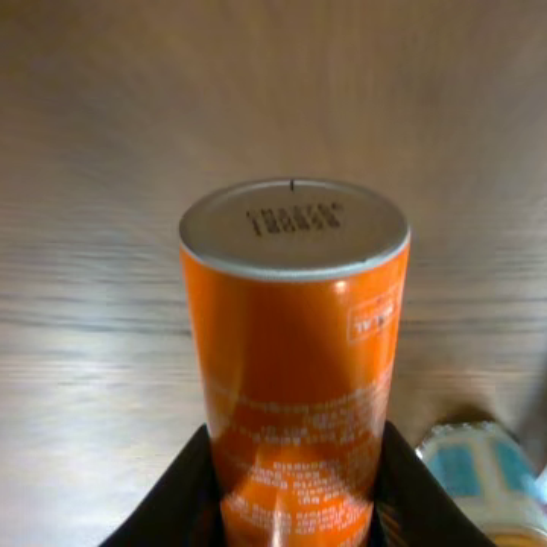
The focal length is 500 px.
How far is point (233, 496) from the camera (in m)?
0.073
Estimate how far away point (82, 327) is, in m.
0.166
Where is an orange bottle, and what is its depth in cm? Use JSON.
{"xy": [312, 435], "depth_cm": 6.1}
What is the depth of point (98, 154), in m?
0.135
